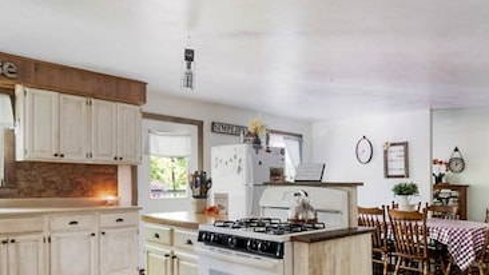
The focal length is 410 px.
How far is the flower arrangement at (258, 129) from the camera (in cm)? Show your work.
Endpoints: (256, 116), (256, 145)
Actual size ≈ 27.2 cm
Size in the image = 145 - 116 = 29 px
Depth = focal length · actual size / size in the image = 410 · 27.2 / 29 = 384.6 cm
